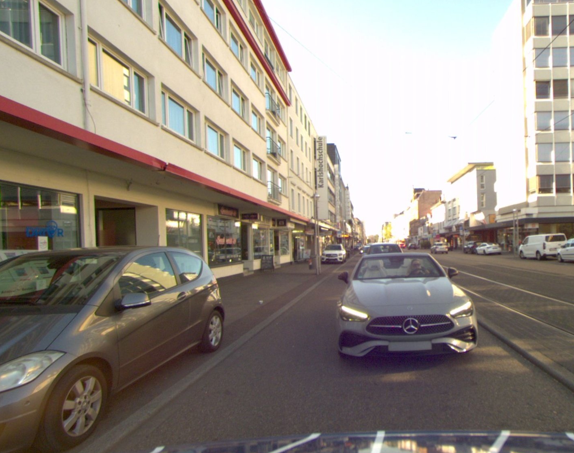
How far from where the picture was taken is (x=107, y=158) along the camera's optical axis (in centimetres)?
798

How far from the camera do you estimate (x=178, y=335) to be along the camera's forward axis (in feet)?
15.7

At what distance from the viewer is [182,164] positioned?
14.2 m

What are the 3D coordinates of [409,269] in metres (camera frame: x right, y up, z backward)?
(2.33, -0.81, -6.59)

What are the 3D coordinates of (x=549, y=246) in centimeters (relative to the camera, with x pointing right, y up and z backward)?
(1867, -132, -2257)

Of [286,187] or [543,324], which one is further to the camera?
[286,187]

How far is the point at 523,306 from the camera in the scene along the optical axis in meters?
7.41

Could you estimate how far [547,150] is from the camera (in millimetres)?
32068

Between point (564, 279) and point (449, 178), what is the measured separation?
6465cm

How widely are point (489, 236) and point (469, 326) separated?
182ft

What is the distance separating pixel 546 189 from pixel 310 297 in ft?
108

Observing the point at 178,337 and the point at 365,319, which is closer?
the point at 365,319

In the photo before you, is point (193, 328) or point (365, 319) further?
point (193, 328)

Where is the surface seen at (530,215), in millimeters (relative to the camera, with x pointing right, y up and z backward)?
(23600, 1185, -31343)

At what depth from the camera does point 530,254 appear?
82.2 feet

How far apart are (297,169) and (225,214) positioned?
17519 mm

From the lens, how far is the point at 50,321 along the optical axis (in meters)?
3.71

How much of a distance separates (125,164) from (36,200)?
2.88 m

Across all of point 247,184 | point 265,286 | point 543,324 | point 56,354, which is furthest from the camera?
point 247,184

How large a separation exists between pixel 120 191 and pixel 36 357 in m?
8.32

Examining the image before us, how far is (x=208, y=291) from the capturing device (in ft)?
19.5

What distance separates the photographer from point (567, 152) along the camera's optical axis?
3154 cm

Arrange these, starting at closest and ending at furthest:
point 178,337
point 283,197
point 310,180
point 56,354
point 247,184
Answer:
point 56,354 → point 178,337 → point 247,184 → point 283,197 → point 310,180
